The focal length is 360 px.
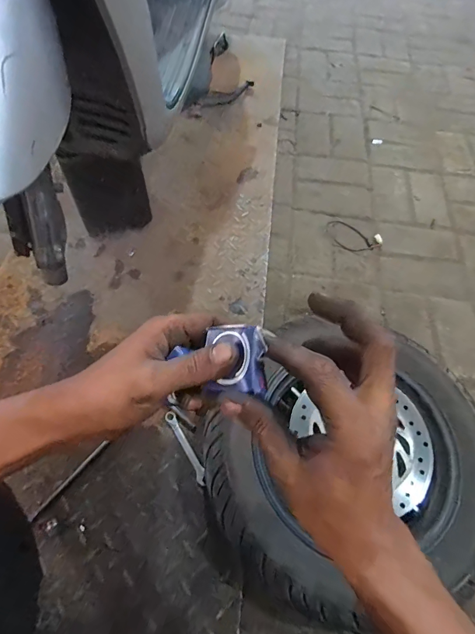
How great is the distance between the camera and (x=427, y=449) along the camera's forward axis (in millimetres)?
540

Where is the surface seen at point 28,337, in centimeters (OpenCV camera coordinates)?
(-42.4, 4.0, 72.5)

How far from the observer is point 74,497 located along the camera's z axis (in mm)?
577

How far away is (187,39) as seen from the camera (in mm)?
668

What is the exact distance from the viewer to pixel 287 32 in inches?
53.25

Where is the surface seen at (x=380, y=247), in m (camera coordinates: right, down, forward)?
(0.347, -0.169, 0.861)

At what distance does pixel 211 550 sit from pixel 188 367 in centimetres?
45.7

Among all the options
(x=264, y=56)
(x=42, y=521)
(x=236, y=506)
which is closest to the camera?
(x=236, y=506)

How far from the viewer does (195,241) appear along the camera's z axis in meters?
0.836

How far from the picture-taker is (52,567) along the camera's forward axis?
531mm

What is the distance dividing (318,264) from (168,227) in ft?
1.200

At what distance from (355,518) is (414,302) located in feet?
2.232

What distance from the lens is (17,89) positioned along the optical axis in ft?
0.740

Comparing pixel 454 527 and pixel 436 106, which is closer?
pixel 454 527

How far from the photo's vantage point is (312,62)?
1.277 meters

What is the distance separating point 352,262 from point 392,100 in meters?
0.705

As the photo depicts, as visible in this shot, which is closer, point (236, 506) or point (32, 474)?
point (236, 506)

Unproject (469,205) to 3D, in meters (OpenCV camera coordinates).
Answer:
(0.616, -0.298, 0.941)

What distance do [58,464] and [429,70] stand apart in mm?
1633

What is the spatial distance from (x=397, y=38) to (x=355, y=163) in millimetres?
787

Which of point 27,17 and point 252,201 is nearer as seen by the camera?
point 27,17

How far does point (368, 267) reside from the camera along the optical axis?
0.840 metres

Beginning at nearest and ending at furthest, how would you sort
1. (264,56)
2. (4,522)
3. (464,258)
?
(4,522) < (464,258) < (264,56)
